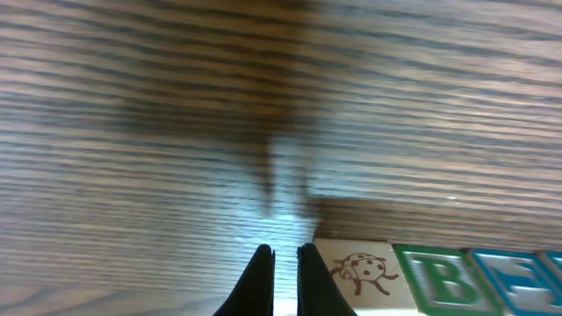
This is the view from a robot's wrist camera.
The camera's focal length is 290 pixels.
An arm moving in from the image's left side grabs the first object it reaches horizontally. Which is it, the blue-faced block near (x=515, y=273) or the ladybug drawing near (x=362, y=268)?
the ladybug drawing
If a cursor that belongs on the green-edged pale block near (x=451, y=292) sat on the ladybug drawing near (x=362, y=268) instead, which way would it be off, left or right?
left
Splitting the photo down the middle, which half would be wrong to throw away if the blue-faced block near (x=515, y=273) is needed, left or right?
right
Would the green-edged pale block near (x=451, y=292) be cut away before the middle if you cropped the photo bit by bit from its right side?
yes
